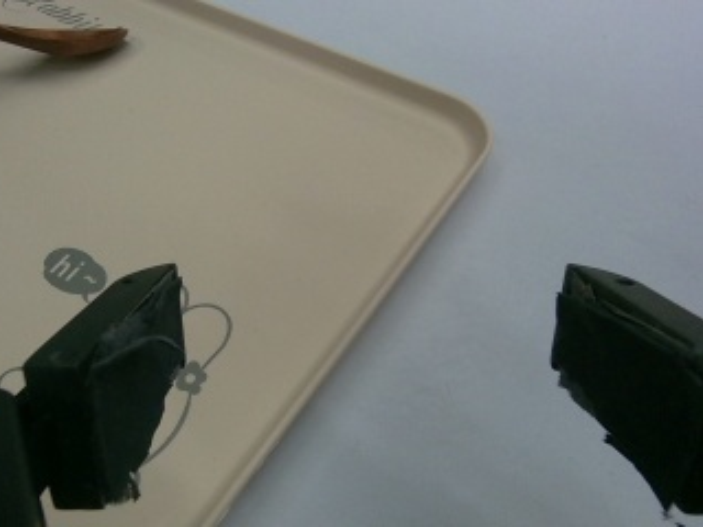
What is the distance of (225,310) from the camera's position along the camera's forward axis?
0.186 metres

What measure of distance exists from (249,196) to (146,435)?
157 millimetres

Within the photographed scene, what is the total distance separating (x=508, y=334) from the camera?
0.188m

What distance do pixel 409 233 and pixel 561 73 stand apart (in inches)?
6.30

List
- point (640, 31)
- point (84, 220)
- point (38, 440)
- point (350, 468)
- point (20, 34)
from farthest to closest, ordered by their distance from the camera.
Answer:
point (640, 31), point (20, 34), point (84, 220), point (350, 468), point (38, 440)

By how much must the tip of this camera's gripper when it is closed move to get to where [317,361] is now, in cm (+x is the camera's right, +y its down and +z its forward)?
(-1.6, 3.0, 6.3)

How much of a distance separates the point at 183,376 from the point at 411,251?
102 millimetres

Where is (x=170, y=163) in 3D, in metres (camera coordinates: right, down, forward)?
(-0.090, -0.050, 0.232)

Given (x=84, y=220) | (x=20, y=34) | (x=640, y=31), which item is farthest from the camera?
(x=640, y=31)

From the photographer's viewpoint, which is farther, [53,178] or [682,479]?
[53,178]

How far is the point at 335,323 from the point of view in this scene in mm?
185

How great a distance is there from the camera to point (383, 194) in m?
0.225

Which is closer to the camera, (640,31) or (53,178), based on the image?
(53,178)

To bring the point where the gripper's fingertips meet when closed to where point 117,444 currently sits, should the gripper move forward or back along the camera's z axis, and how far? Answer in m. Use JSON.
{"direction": "back", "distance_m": 0.044}

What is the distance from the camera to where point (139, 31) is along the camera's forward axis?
0.300m

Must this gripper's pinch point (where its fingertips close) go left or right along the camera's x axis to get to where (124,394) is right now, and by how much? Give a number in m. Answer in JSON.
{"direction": "left", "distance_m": 0.037}

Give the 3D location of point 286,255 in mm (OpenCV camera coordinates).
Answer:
(-28, -3, 203)

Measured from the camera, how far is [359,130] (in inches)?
9.81

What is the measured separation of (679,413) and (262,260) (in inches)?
6.20

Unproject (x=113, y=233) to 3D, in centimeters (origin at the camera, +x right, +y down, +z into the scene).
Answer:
(-10.6, -1.3, 20.6)

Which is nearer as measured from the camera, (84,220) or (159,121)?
(84,220)

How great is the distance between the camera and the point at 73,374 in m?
0.061

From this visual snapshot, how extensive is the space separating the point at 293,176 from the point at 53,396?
0.178 metres

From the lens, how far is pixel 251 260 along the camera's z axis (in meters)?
0.201

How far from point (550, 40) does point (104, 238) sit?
28.9cm

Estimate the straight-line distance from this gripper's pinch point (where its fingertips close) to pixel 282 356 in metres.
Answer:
0.075

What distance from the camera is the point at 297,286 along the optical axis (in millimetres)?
194
